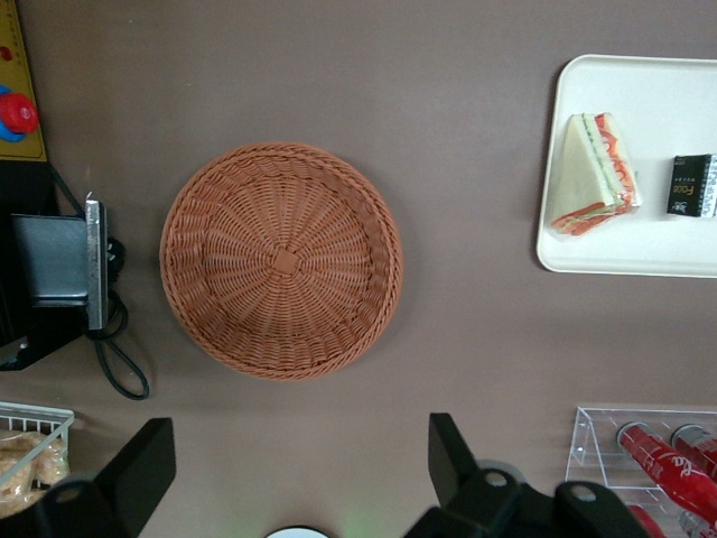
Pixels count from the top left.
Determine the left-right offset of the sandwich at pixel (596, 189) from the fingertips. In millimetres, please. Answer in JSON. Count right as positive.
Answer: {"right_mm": 272}
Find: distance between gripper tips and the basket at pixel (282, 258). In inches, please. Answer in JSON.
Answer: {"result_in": 16.6}
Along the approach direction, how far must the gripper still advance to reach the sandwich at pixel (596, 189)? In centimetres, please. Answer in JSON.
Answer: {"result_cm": 32.9}
